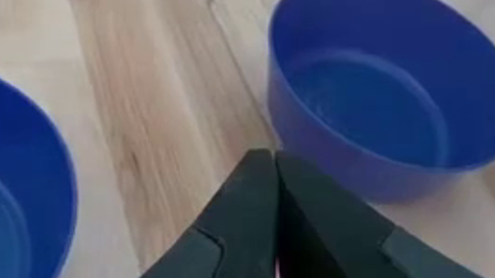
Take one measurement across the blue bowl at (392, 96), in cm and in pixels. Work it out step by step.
Real size ≈ 11.4 cm
Edge pixels: (272, 17), (493, 158)
Apparent size = √((493 − 272)² + (158 − 17)²) = 262 px
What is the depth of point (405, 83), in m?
0.32
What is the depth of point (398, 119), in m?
0.30
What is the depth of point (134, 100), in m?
0.28
